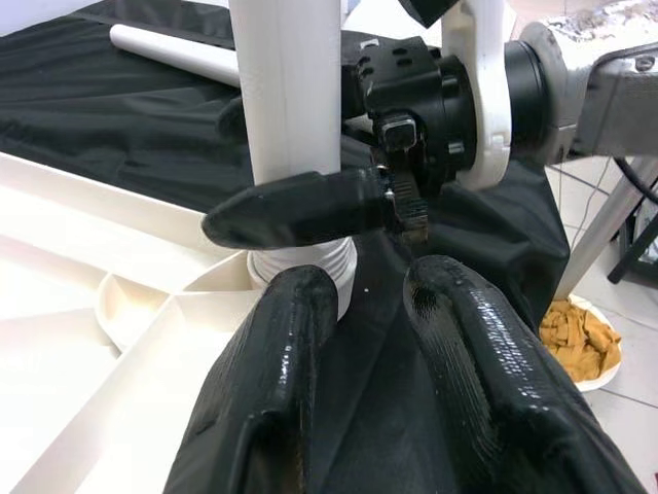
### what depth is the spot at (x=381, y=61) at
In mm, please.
Around 164 mm

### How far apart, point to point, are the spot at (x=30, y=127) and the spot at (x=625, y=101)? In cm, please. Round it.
Around 45 cm

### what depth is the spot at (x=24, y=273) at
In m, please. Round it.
Around 0.27 m

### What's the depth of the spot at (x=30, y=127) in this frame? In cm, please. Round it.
Around 38 cm

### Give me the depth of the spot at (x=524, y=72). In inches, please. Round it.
Around 6 in

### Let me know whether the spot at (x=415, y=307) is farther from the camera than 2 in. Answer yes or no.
Yes

